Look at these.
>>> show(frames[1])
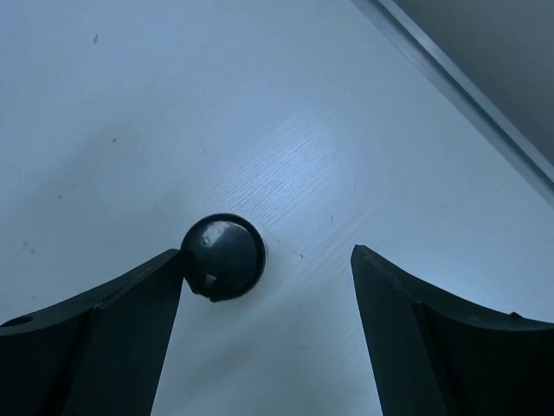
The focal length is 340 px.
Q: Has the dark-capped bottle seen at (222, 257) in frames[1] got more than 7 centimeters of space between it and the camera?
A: Yes.
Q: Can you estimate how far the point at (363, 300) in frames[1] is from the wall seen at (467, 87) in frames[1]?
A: Roughly 25.5 centimeters.
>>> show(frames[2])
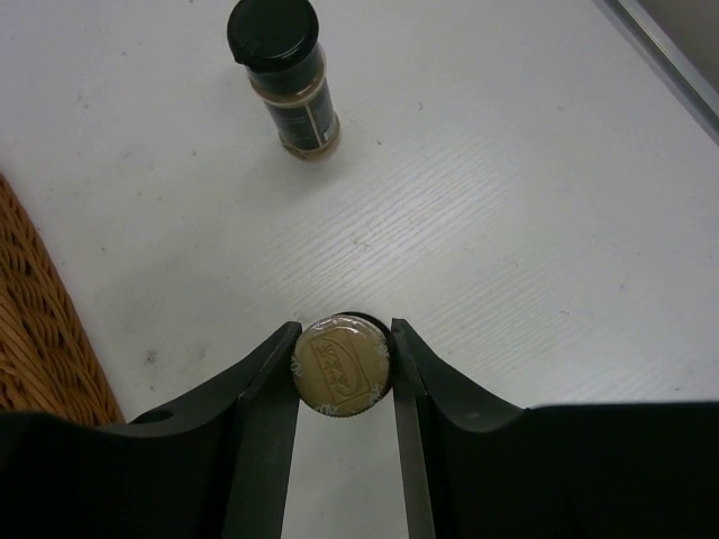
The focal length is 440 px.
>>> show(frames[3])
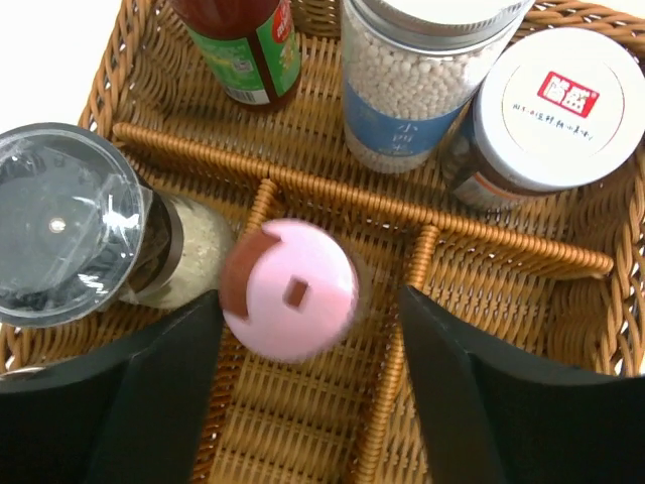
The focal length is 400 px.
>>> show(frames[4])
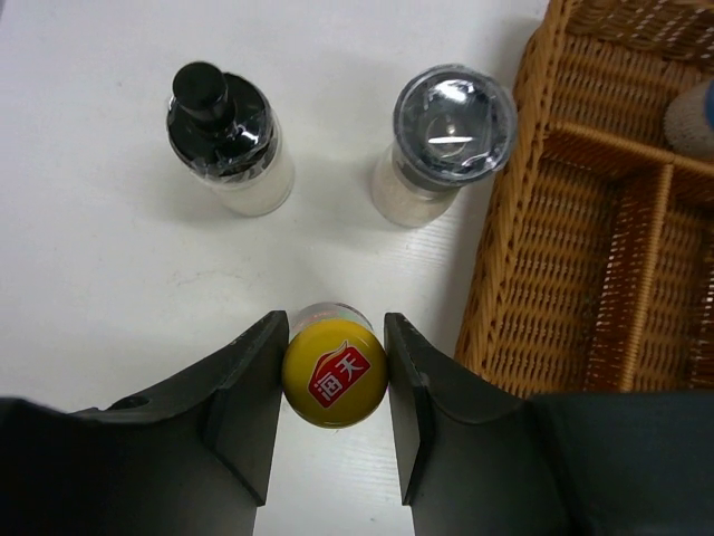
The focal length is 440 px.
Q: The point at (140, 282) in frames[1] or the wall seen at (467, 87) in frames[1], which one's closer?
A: The point at (140, 282) in frames[1].
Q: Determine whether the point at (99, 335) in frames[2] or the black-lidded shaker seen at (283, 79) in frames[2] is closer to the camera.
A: The black-lidded shaker seen at (283, 79) in frames[2].
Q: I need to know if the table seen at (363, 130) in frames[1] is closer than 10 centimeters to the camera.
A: No.
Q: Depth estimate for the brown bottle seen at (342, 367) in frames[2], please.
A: Roughly 12.0 centimeters.
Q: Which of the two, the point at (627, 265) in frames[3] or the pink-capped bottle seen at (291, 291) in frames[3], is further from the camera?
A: The point at (627, 265) in frames[3].
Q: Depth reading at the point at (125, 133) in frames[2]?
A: Roughly 30.2 centimeters.
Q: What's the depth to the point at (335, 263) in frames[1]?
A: Roughly 26.5 centimeters.
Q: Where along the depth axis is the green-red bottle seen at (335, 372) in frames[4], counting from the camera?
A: Roughly 12.7 centimeters.
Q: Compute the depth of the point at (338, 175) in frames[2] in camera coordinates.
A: Roughly 28.9 centimeters.
